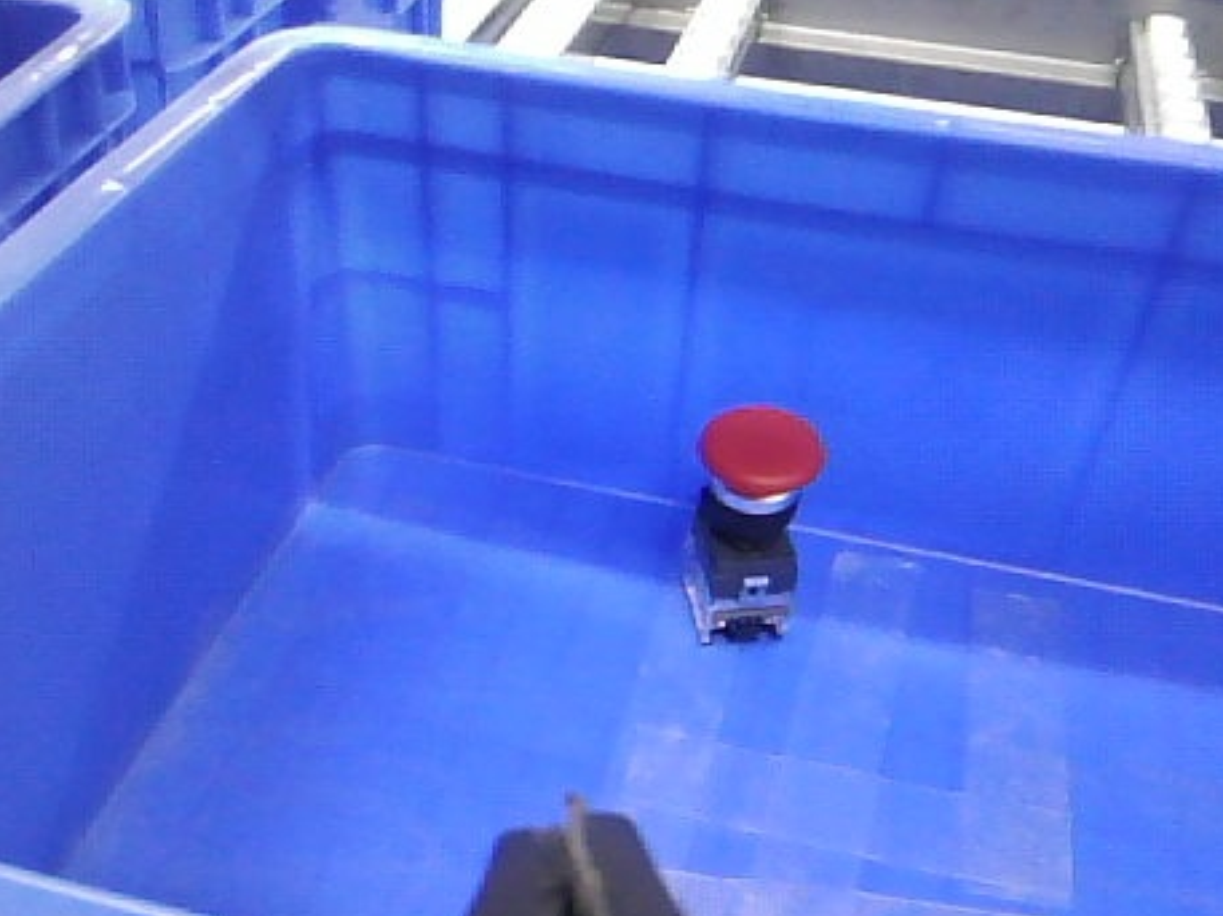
Measured from the camera, the red button is 380 mm away.
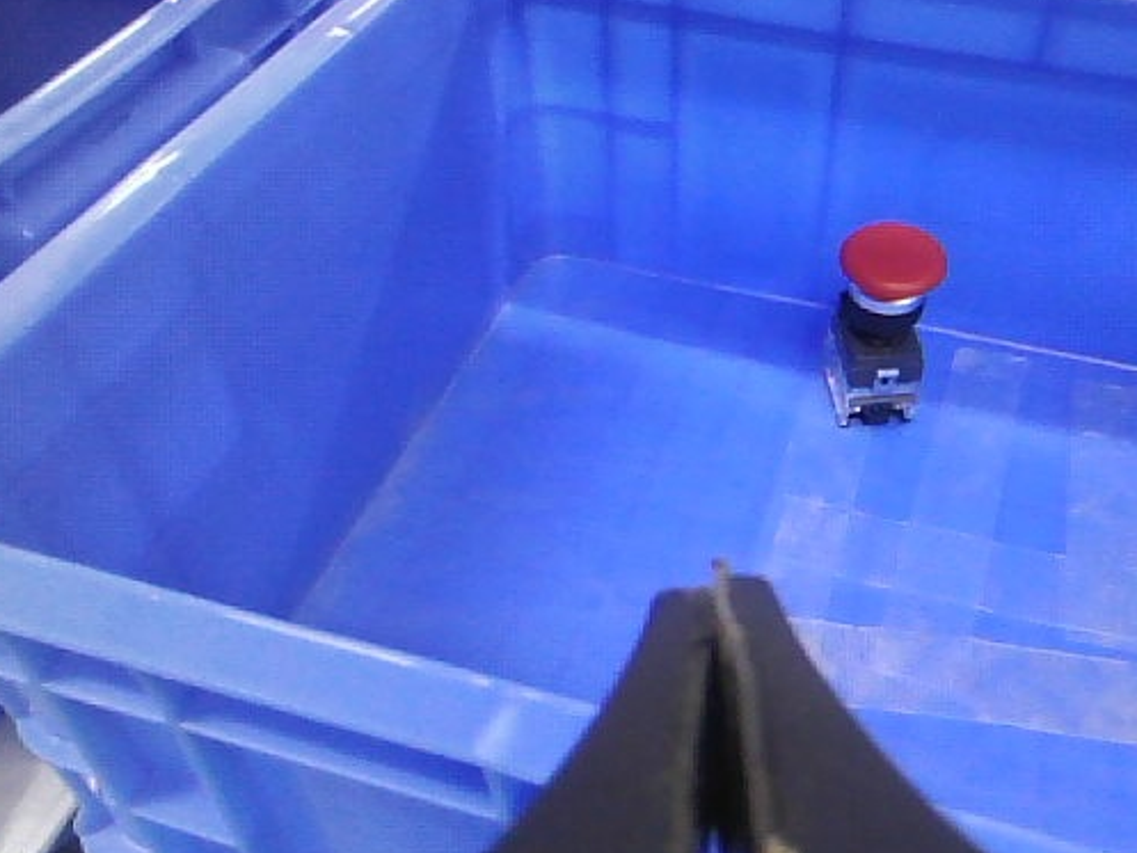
Measured from the camera, the blue crate at (422, 369) is 410 mm away.
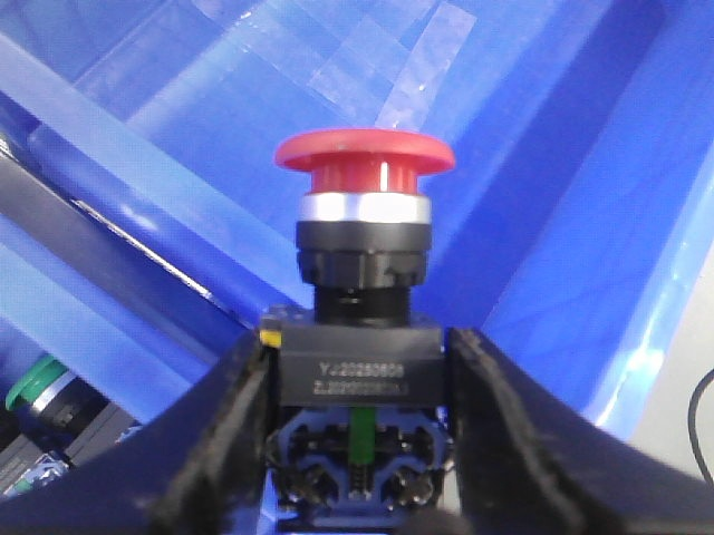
Measured from the camera, the red button is 109 mm away.
